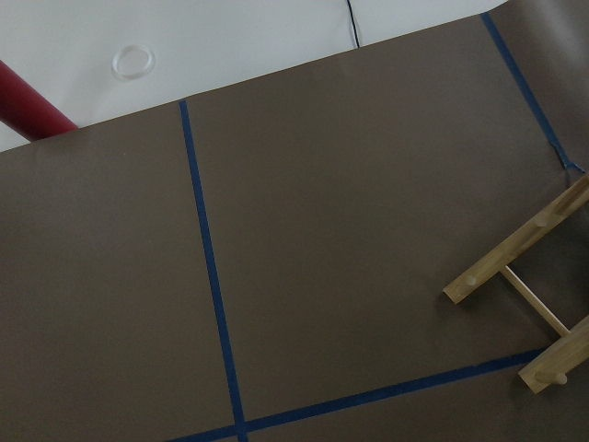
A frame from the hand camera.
distance from camera to pixel x=226, y=346	44.6 cm.
pixel x=181, y=175–pixel x=226, y=346 distance	21.1 cm.
pixel x=113, y=334–pixel x=187, y=371 distance	9.5 cm.
pixel x=181, y=175 camera depth	51.9 cm.
